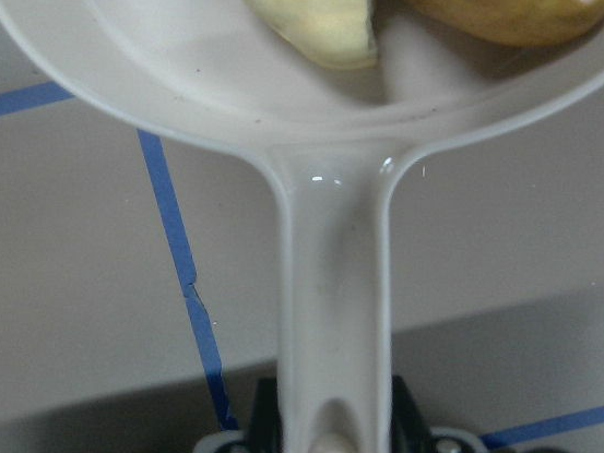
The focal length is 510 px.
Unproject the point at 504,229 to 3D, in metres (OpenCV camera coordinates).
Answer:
(0.113, 0.002, 0.285)

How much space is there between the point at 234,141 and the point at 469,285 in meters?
0.186

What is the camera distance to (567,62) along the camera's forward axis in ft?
0.549

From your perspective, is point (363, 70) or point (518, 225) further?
point (518, 225)

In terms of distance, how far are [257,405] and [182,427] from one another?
0.183m

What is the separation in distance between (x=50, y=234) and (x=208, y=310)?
0.312 ft

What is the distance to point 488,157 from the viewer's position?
280 mm

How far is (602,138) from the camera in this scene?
282 millimetres

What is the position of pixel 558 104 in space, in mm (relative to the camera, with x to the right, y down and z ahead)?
(75, -36, 150)

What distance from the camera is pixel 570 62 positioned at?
16.6cm

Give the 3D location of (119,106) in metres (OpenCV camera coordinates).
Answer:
(-0.055, -0.036, 0.152)

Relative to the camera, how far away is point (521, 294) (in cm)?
29.0

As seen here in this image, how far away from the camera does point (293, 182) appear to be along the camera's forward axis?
13.9 cm

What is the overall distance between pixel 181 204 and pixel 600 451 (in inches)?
11.11

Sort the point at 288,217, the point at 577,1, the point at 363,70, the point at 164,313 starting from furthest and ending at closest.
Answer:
the point at 164,313 → the point at 363,70 → the point at 577,1 → the point at 288,217

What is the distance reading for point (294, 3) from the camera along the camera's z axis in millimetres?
178

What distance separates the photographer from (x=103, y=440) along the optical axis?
28.6 centimetres

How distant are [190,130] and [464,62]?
0.104 m

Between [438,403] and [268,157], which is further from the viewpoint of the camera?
[438,403]

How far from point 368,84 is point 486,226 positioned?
0.439 feet

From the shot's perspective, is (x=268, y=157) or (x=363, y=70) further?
(x=363, y=70)

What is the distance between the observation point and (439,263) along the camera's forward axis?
286 mm

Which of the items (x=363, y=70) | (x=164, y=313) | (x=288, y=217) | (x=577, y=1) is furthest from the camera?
(x=164, y=313)
